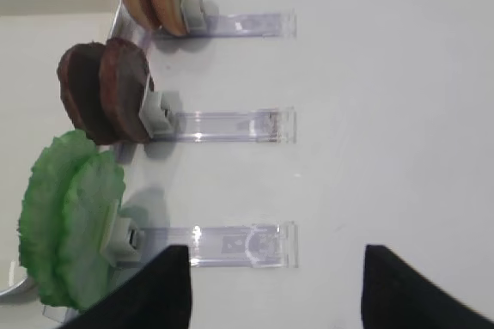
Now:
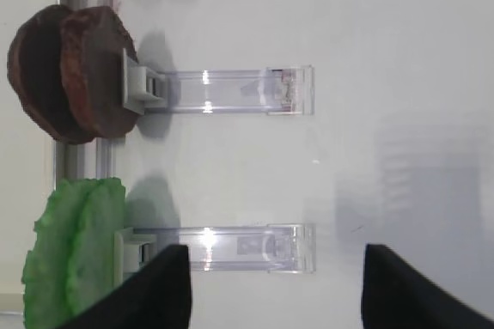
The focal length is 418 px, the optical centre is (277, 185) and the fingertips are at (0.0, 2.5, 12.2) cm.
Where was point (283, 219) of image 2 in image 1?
[267, 220]
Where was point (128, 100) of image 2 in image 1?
[143, 114]
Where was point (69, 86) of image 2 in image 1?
[103, 74]
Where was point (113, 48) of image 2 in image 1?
[139, 77]
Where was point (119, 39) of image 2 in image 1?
[144, 74]
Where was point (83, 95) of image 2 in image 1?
[114, 80]
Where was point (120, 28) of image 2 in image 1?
[146, 67]
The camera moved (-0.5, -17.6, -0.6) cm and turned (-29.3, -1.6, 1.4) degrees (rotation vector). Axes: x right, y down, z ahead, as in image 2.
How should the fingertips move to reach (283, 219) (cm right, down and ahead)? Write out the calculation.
Same point in image 1: (267, 220)
Lens distortion: small
With the camera's turn undone = (267, 220) rotated by (29.3, 1.6, -1.4) degrees = (277, -5)
Parallax in y = -5 − 219 = -224 px
Pixels from centre = -5 − 185 = -190 px
Depth = (focal length × move down − pixels from centre × move ahead) ÷ parallax = (418 × (-17.6) − (-190) × (-0.6)) ÷ (-224) = (-7356.8 − 114) ÷ (-224) = -7470.8 ÷ (-224) = 33.4 cm
Right of the camera = (x − centre x) × depth ÷ focal length = (283 − 277) × 33.4 ÷ 418 = 0.5 cm
Down from the camera = (y − centre y) × depth ÷ focal length = (219 − 185) × 33.4 ÷ 418 = 2.7 cm
From the fingertips = (right, down, depth) − fingertips = (0.5, 2.7, 33.4) − (0.0, 2.5, 12.2) = (0.5, 0.2, 21.2) cm
Between the fingers? no
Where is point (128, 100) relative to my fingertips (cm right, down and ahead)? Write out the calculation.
Same point in image 1: (143, 114)
Lens distortion: small
With the camera's turn undone = (143, 114) rotated by (29.3, 1.6, -1.4) degrees = (118, -146)
Parallax in y = -146 − 100 = -246 px
Pixels from centre = -146 − 185 = -331 px
Depth = (focal length × move down − pixels from centre × move ahead) ÷ parallax = (418 × (-17.6) − (-331) × (-0.6)) ÷ (-246) = (-7356.8 − 198.6) ÷ (-246) = -7555.4 ÷ (-246) = 30.7 cm
Right of the camera = (x − centre x) × depth ÷ focal length = (128 − 277) × 30.7 ÷ 418 = -10.9 cm
Down from the camera = (y − centre y) × depth ÷ focal length = (100 − 185) × 30.7 ÷ 418 = -6.2 cm
From the fingertips = (right, down, depth) − fingertips = (-10.9, -6.2, 30.7) − (0.0, 2.5, 12.2) = (-10.9, -8.7, 18.5) cm
Between the fingers? no
